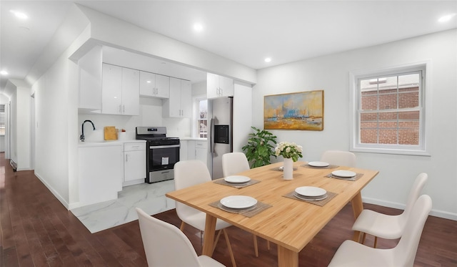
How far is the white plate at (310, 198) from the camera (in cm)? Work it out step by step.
Endpoints: (293, 195), (327, 196)
Physical size ≈ 22.3 cm
Apparent size = √((327 − 293)² + (196 − 195)²) = 34 px
Focal length ≈ 220 px
Depth = focal length × physical size ÷ apparent size = 220 × 22.3 ÷ 34 = 144.3 cm
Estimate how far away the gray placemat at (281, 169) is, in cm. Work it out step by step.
Endpoints: (270, 169), (297, 169)
Physical size ≈ 29.6 cm
Apparent size = 297 − 270 = 27 px
Depth = focal length × physical size ÷ apparent size = 220 × 29.6 ÷ 27 = 241.2 cm
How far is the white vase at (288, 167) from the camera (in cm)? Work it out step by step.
Endpoints: (288, 158), (288, 180)
Physical size ≈ 19.6 cm
Apparent size = 180 − 158 = 22 px
Depth = focal length × physical size ÷ apparent size = 220 × 19.6 ÷ 22 = 196.0 cm
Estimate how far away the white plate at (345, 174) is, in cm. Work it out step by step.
Endpoints: (330, 173), (356, 174)
Physical size ≈ 23.7 cm
Apparent size = √((356 − 330)² + (174 − 173)²) = 26 px
Depth = focal length × physical size ÷ apparent size = 220 × 23.7 ÷ 26 = 200.5 cm
